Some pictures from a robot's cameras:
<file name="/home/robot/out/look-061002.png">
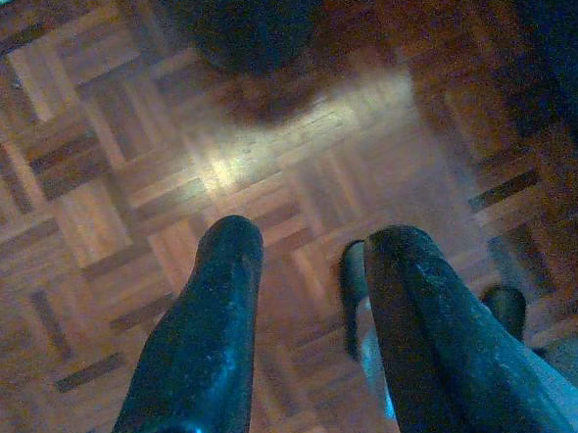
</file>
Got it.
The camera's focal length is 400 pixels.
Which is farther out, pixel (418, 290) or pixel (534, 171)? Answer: pixel (534, 171)
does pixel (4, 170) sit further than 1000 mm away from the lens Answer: no
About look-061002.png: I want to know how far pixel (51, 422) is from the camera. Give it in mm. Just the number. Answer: 642
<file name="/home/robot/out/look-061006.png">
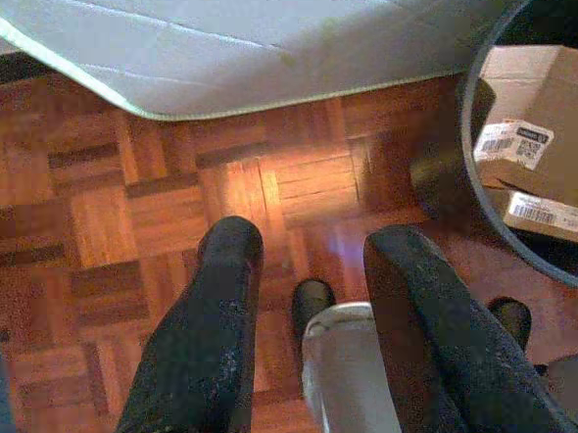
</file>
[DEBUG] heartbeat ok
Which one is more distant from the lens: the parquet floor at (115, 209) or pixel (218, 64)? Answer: parquet floor at (115, 209)
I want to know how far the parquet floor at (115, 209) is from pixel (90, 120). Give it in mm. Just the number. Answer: 156
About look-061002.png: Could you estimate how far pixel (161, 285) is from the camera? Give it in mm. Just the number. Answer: 646
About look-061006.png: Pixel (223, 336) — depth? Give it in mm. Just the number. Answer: 61
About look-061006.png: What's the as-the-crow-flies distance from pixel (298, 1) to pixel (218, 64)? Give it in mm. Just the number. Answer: 134
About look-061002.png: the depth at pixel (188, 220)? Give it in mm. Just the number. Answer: 643
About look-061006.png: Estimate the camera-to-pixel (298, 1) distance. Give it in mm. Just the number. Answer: 347
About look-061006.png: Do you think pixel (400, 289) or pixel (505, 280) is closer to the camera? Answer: pixel (400, 289)
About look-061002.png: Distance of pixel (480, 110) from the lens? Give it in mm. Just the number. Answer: 661
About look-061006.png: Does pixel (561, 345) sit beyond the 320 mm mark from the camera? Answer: yes
